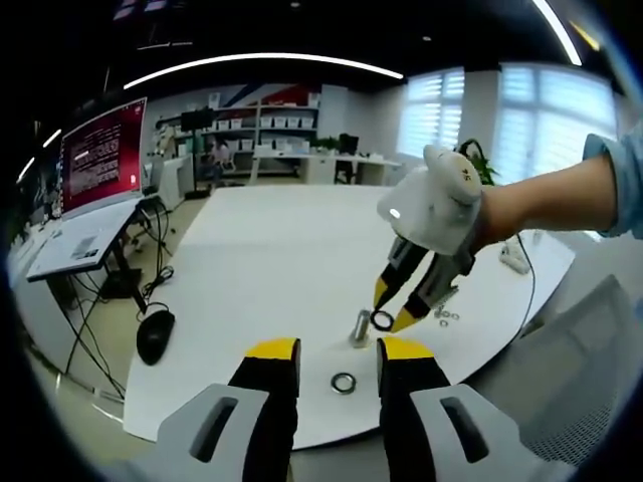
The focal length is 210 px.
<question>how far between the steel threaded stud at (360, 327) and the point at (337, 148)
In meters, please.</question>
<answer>Approximately 3.599 m</answer>
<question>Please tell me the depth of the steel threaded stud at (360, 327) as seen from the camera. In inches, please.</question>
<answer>Approximately 12.2 in</answer>
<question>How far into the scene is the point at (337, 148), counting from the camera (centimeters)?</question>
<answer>Approximately 342.7 cm</answer>
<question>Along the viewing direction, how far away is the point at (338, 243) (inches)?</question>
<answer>Approximately 24.7 in</answer>
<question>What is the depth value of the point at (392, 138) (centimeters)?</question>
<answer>Approximately 428.0 cm</answer>
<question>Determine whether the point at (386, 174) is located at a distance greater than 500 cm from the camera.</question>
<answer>No</answer>
